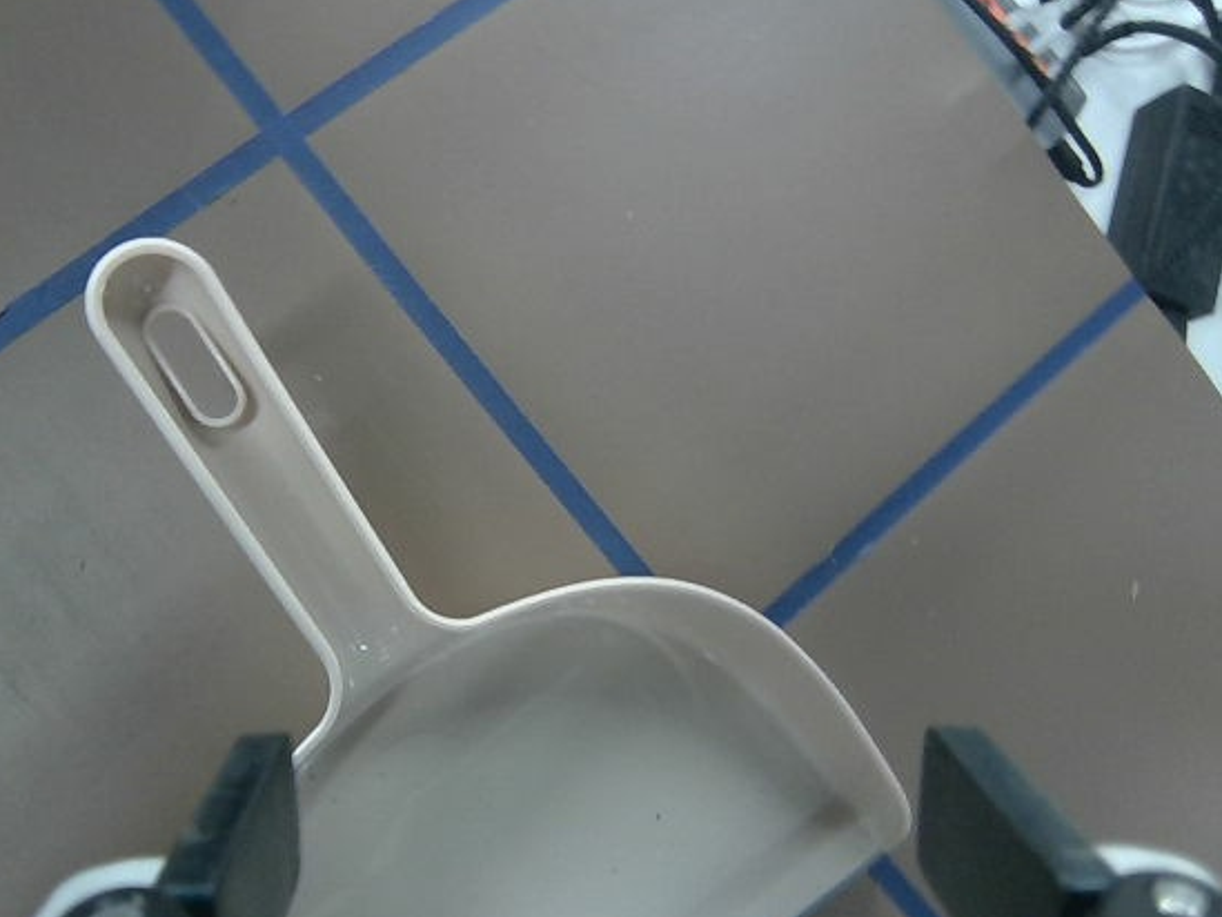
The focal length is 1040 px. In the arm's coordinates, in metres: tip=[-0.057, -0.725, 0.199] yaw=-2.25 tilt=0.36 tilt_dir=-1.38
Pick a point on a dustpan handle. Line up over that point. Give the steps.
Dustpan handle: pixel (165, 321)
Going straight down, the gripper lands at: (444, 641)
Error right in the picture ≈ -0.090 m
Error up in the picture ≈ 0.105 m
Picture right, in the arm's axes = (cos(yaw), sin(yaw)) = (cos(-2.25), sin(-2.25)) = (-0.628, -0.778)
Picture up, in the arm's axes = (-sin(yaw), cos(yaw)) = (0.778, -0.628)
Move = error right × picture right + error up × picture up = -0.090 × (-0.628, -0.778) + 0.105 × (0.778, -0.628) = (0.138, 0.004) m
New position = tip + move = (-0.057, -0.725) + (0.138, 0.004) = (0.081, -0.721) m
Length of the move = √(0.138² + 0.004²) = 0.138 m
Already lined up (within 0.02 m)? 0.138 ≥ 0.02, so no
